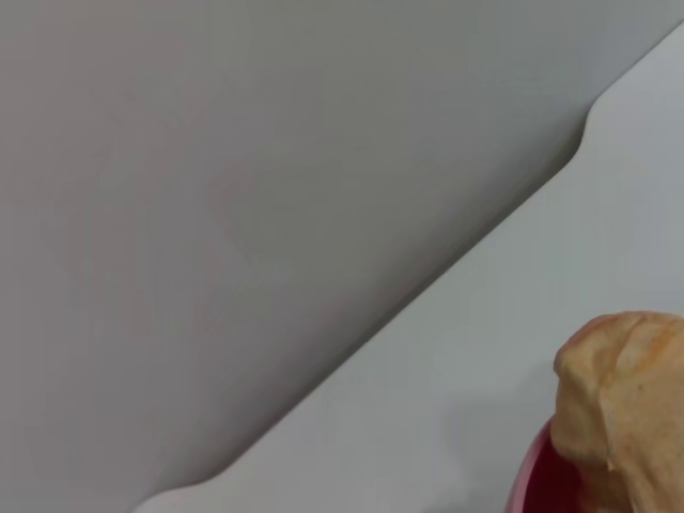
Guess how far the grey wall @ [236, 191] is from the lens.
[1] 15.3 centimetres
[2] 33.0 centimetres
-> 2
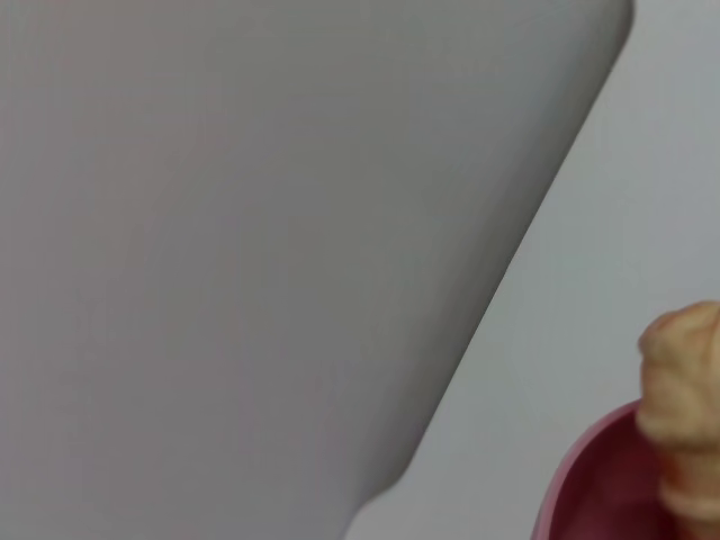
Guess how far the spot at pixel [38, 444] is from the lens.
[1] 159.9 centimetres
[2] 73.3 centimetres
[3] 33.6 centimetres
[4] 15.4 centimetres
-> 3
